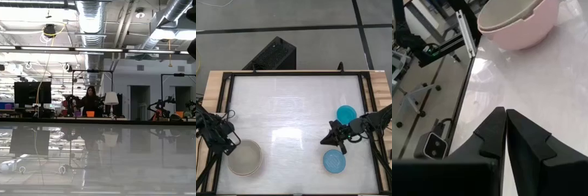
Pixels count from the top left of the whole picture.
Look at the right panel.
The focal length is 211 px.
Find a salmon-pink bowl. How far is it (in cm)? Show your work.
Location: (527, 24)
Opposite edges: (496, 44), (558, 1)
Apparent size = sqrt((558 - 496)**2 + (44 - 1)**2) = 75 px
Real size ~ 15.6 cm
Distance = focal length * real size / apparent size = 211 * 15.6 / 75 = 43.9 cm
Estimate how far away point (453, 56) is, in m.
3.622
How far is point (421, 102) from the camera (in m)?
3.169
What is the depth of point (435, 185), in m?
0.034
